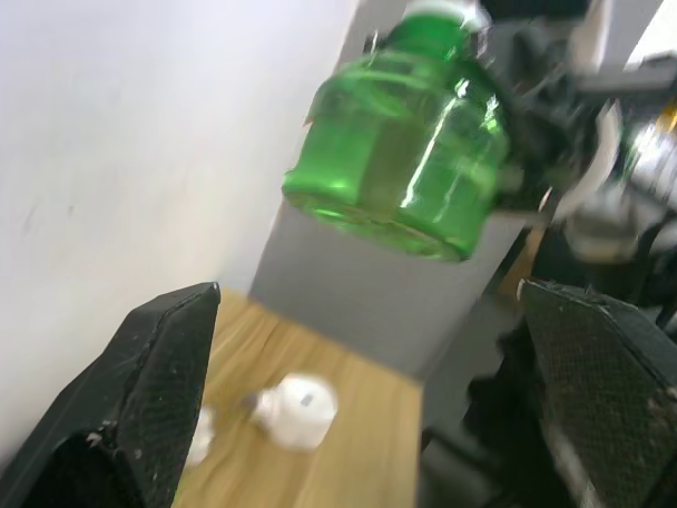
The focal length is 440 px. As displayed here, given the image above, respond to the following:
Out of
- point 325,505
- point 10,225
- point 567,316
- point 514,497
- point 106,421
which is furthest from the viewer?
point 514,497

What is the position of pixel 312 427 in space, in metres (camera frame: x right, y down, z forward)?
(-0.023, 0.152, 0.381)

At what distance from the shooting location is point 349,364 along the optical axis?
0.53 m

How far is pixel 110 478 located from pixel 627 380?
0.253ft

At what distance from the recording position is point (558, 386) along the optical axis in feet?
0.28

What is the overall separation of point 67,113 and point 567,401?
297mm

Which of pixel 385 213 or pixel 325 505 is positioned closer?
pixel 385 213

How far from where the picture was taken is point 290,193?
0.13 meters

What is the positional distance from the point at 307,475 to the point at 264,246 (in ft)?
1.51

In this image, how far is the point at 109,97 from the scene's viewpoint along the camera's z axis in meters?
0.29

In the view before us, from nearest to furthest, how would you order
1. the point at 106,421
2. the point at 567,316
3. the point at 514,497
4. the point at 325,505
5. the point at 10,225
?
the point at 106,421 < the point at 567,316 < the point at 10,225 < the point at 325,505 < the point at 514,497

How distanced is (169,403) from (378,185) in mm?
69

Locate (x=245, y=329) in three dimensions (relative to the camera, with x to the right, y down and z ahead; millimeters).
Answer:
(-111, 90, 522)

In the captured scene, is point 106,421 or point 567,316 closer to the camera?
point 106,421

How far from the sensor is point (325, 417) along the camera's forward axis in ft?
1.26

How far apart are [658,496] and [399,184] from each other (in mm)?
77

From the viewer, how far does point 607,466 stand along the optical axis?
0.07 meters

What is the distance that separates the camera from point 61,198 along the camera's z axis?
286mm

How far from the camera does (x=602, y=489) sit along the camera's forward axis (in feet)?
0.23

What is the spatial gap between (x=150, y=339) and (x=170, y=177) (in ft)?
1.19

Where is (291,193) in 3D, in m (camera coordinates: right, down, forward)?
(-0.014, -0.017, 0.126)

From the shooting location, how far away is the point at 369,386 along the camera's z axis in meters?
0.51

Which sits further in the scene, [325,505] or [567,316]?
[325,505]
